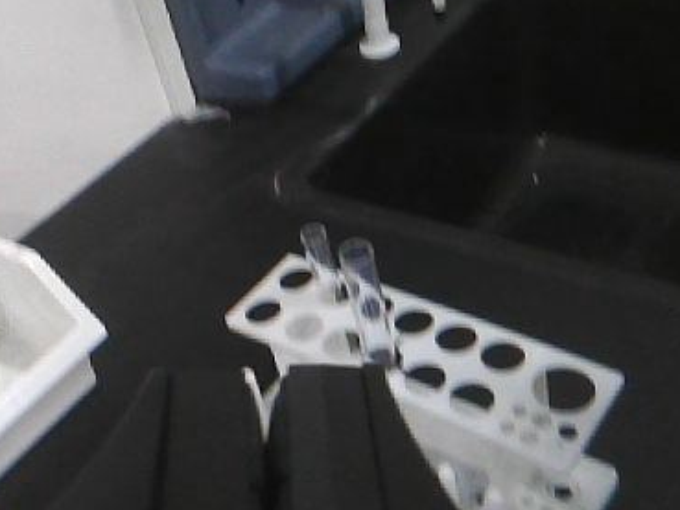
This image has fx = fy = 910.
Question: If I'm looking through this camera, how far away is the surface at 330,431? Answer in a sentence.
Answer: Judging by eye, the surface at 330,431 is 10.5 centimeters from the camera.

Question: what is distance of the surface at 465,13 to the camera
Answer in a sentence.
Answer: The surface at 465,13 appears at a camera distance of 103.5 centimeters.

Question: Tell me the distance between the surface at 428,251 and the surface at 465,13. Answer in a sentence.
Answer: The distance separating the surface at 428,251 and the surface at 465,13 is roughly 41.0 centimeters.

